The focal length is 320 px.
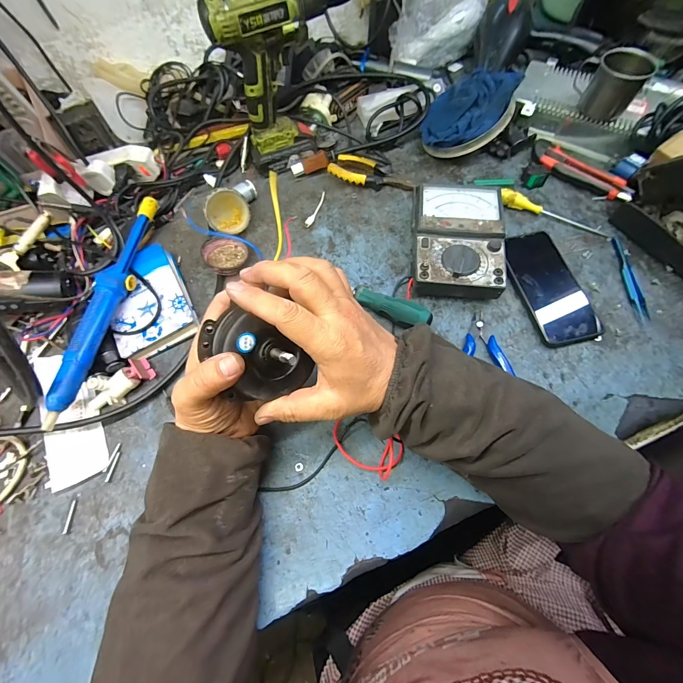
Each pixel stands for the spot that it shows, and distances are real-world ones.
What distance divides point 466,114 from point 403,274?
0.947 feet

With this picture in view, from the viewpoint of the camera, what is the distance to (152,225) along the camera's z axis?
48.7cm

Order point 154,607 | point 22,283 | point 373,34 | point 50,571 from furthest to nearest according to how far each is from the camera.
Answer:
1. point 373,34
2. point 22,283
3. point 50,571
4. point 154,607

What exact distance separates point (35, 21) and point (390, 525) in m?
0.82

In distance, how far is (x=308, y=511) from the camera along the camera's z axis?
33.5cm

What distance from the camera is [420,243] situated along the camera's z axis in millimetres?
419

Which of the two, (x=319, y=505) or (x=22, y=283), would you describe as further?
(x=22, y=283)

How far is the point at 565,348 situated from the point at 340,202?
37.5 centimetres

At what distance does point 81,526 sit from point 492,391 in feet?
1.44

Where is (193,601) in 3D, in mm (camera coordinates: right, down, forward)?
(-111, 196, 242)

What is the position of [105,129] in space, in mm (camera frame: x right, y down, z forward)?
(-380, -341, 515)

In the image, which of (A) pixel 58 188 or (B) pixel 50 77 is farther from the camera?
(B) pixel 50 77

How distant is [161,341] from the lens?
40.1 centimetres

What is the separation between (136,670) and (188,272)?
41.7cm

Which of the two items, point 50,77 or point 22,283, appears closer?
point 22,283

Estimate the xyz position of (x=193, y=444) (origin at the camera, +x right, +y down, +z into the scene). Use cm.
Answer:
(-12.1, 8.4, 26.2)

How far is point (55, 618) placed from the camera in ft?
1.01

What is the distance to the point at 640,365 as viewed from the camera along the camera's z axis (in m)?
0.38

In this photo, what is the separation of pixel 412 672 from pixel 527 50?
0.95 metres

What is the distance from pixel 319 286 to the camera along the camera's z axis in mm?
247

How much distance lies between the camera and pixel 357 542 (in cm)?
32.0

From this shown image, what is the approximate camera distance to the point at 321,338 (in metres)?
0.24

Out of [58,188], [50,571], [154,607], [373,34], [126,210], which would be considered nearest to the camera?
[154,607]
